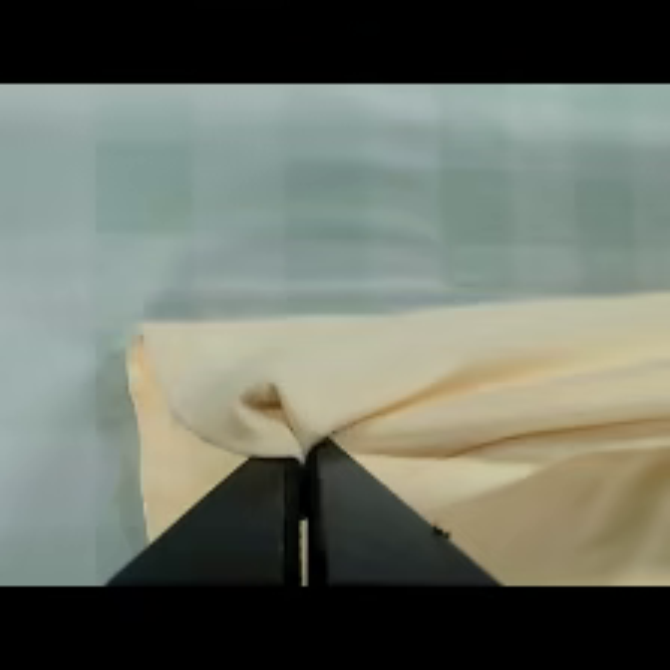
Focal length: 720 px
the point at (130, 420) vs the point at (644, 154) closest: The point at (130, 420)
the point at (94, 435) vs the point at (390, 121) closest: The point at (94, 435)
the point at (115, 285) vs the point at (599, 264) closest: The point at (115, 285)
line length the point at (644, 154) to the point at (130, 420): 0.30 metres
the point at (659, 225) z-depth: 0.39 metres
